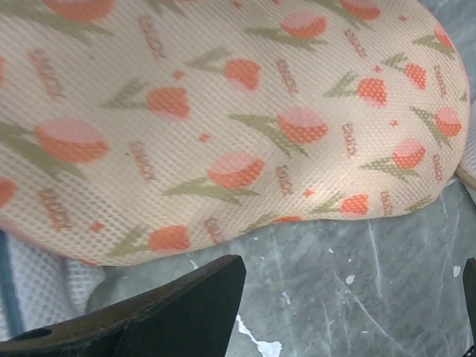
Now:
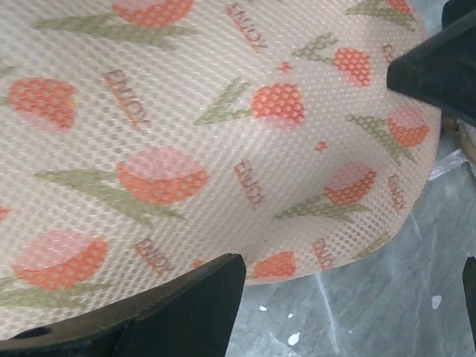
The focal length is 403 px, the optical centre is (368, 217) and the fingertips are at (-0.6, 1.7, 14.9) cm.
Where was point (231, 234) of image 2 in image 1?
[332, 173]
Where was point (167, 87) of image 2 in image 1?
[309, 72]
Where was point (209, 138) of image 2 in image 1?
[330, 105]
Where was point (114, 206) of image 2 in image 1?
[272, 139]
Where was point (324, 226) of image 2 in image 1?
[389, 181]
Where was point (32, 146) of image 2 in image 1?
[230, 98]
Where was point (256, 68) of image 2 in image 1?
[361, 67]
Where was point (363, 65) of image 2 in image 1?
[421, 76]
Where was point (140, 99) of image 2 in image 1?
[294, 77]
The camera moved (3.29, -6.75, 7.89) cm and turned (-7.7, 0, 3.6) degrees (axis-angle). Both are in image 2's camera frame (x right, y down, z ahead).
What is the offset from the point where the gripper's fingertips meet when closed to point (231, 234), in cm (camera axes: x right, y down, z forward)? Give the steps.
Same point in image 1: (332, 173)
Lens distortion: small
Without the rotation = (332, 173) rotated by (7.7, 0, -3.6) degrees = (327, 120)
Shift in y = 120 - 234 = -114 px
Pixels from centre = 120 - 217 = -97 px
Depth = (focal length * move down - pixels from centre * move ahead) / shift = (403 * (-6.75) - (-97) * 7.89) / (-114) = (-2720.25 - (-765.33)) / (-114) = -1954.92 / (-114) = 17.1 cm
Right of the camera = (x - centre x) * depth / focal length = (231 - 368) * 17.1 / 403 = -5.8 cm
Down from the camera = (y - centre y) * depth / focal length = (234 - 217) * 17.1 / 403 = 0.7 cm
From the fingertips = (right, down, depth) - fingertips = (-5.8, 0.7, 17.1) - (-0.6, 1.7, 14.9) = (-5.2, -1.0, 2.2) cm
Between the fingers? no
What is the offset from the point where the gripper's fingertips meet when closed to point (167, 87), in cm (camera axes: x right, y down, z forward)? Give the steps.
Same point in image 1: (309, 72)
Lens distortion: small
Without the rotation = (309, 72) rotated by (7.7, 0, -3.6) degrees = (294, 12)
Shift in x = 294 - 167 = 127 px
Pixels from centre = 294 - 368 = -74 px
Depth = (focal length * move right - pixels from centre * move ahead) / shift = (403 * 3.29 - (-74) * 7.89) / 127 = (1325.87 - (-583.86)) / 127 = 1909.73 / 127 = 15.0 cm
Right of the camera = (x - centre x) * depth / focal length = (167 - 368) * 15.0 / 403 = -7.5 cm
Down from the camera = (y - centre y) * depth / focal length = (87 - 217) * 15.0 / 403 = -4.8 cm
From the fingertips = (right, down, depth) - fingertips = (-7.5, -4.8, 15.0) - (-0.6, 1.7, 14.9) = (-6.9, -6.5, 0.1) cm
Between the fingers? no
